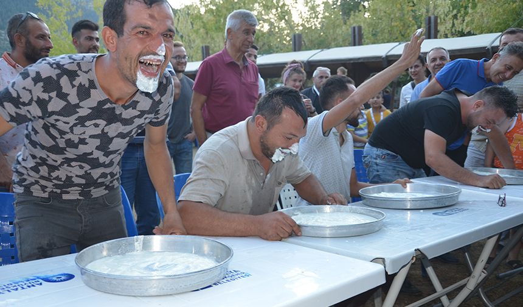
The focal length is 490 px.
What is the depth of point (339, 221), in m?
1.812
